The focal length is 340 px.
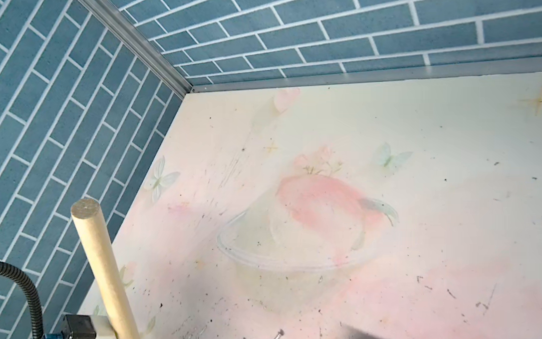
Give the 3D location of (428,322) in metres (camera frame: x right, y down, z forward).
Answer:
(0.154, 0.146, 0.362)

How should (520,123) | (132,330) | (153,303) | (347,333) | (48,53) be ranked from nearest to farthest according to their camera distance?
(132,330), (347,333), (520,123), (153,303), (48,53)

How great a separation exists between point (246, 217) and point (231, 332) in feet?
0.546

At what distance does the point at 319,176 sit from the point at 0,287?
0.663 metres

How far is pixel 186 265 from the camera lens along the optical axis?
56.3 cm

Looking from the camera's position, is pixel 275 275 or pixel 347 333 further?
pixel 275 275

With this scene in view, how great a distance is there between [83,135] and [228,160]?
348mm

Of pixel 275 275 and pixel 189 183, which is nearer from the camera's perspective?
pixel 275 275

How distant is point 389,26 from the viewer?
0.503 m

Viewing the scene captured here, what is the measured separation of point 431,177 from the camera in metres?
0.435

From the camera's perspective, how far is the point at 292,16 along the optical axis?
54.9 cm

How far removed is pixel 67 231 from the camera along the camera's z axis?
27.25 inches

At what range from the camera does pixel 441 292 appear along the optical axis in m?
0.371

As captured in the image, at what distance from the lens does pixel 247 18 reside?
591mm

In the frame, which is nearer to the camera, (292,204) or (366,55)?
(292,204)

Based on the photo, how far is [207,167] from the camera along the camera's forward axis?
65.8 centimetres

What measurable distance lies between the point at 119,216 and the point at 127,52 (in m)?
0.363

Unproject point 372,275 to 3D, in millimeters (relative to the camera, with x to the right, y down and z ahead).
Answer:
(114, 116, 410)

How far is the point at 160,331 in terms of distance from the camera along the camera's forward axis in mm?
523

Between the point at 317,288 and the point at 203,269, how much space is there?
20.1 centimetres

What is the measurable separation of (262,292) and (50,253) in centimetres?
51.6

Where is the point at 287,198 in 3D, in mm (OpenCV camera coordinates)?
(22, 43, 524)

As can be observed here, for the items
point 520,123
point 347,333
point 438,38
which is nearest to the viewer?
point 347,333
